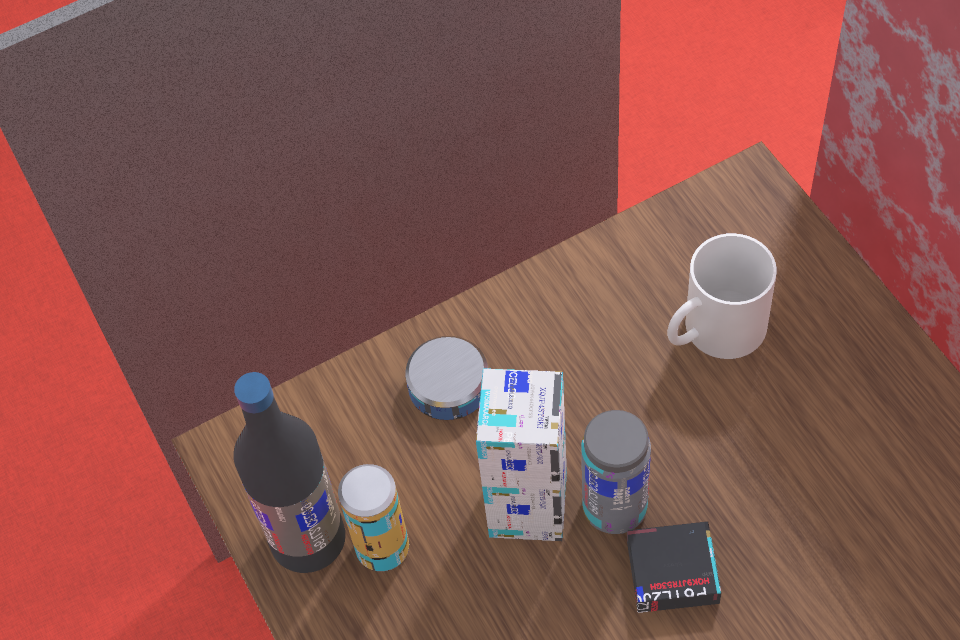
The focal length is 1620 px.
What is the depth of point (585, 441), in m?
1.474
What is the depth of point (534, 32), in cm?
199.5
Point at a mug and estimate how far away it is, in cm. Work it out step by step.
Location: (730, 281)
Opposite edges: (709, 354), (748, 236)
Size in the image = √((748 − 709)² + (354 − 236)²) = 124 px
Actual size ≈ 13.1 cm
Depth = focal length × actual size / size in the image = 1620 × 13.1 / 124 = 171.1 cm
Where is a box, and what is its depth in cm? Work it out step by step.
Location: (522, 453)
Opposite edges: (478, 454), (565, 454)
Size in the image = 565 − 478 = 87 px
Actual size ≈ 7.8 cm
Depth = focal length × actual size / size in the image = 1620 × 7.8 / 87 = 145.2 cm
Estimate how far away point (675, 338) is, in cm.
163.8
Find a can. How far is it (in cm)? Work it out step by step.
Location: (374, 517)
Opposite edges: (347, 524), (401, 511)
Size in the image = √((401 − 347)² + (524 − 511)²) = 56 px
Actual size ≈ 5.2 cm
Depth = focal length × actual size / size in the image = 1620 × 5.2 / 56 = 150.4 cm
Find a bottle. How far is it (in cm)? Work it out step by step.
Location: (286, 481)
Opposite edges: (243, 484), (322, 459)
Size in the image = √((322 − 243)² + (484 − 459)²) = 83 px
Actual size ≈ 7.3 cm
Depth = focal length × actual size / size in the image = 1620 × 7.3 / 83 = 142.5 cm
